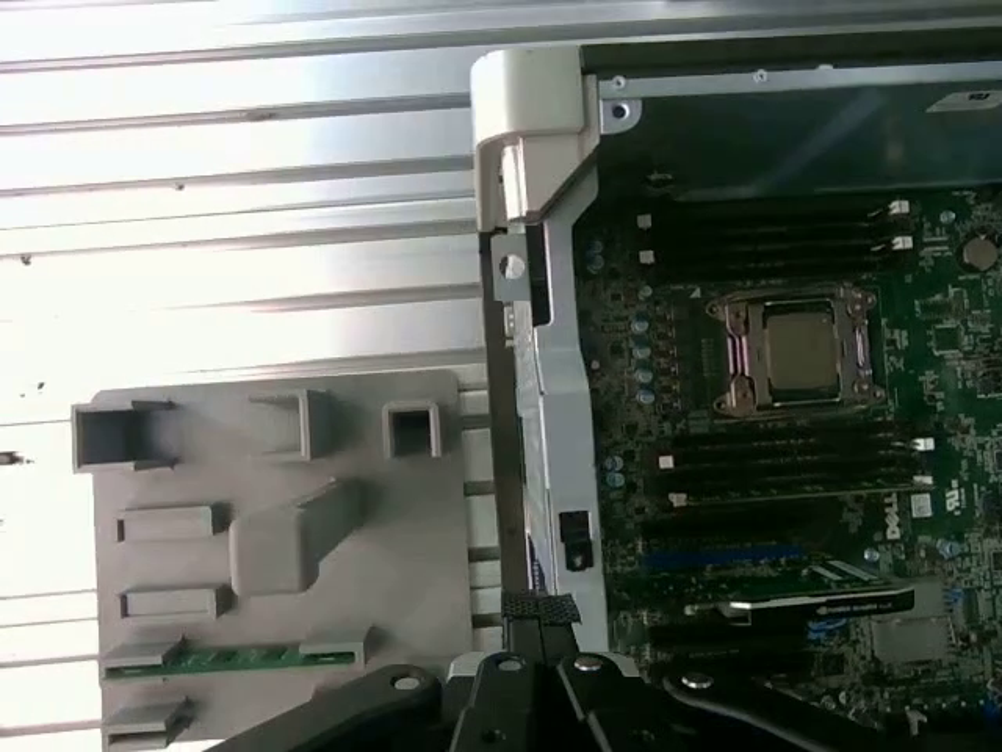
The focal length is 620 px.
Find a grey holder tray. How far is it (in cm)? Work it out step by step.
Location: (421, 578)
Opposite edges: (95, 573), (467, 532)
Apparent size = sqrt((467 - 95)**2 + (573 - 532)**2) = 374 px
Actual size ~ 21.8 cm
Distance = focal length * actual size / apparent size = 620 * 21.8 / 374 = 36.1 cm
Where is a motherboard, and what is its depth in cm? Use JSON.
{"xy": [940, 392], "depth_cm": 36.4}
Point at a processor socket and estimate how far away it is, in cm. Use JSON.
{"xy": [794, 354], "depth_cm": 35.6}
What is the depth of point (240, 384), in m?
0.36
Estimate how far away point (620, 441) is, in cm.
35.8
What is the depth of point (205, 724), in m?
0.36
